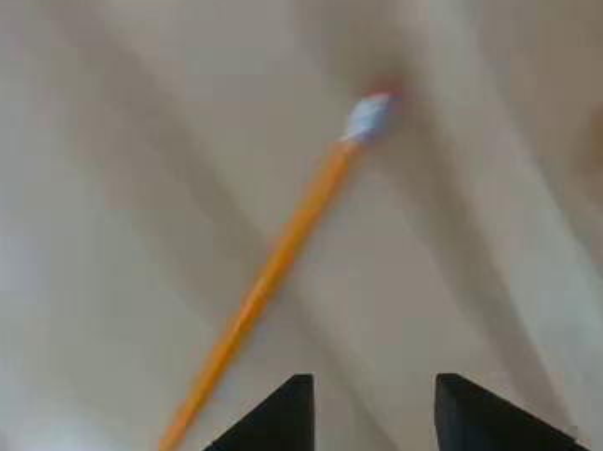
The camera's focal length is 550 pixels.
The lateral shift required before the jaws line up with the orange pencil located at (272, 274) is 3.0cm left.
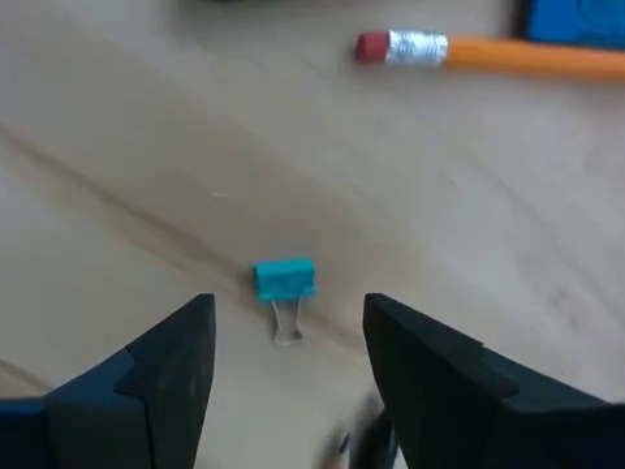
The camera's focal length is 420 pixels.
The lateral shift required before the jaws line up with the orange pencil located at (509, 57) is 5.4cm right.
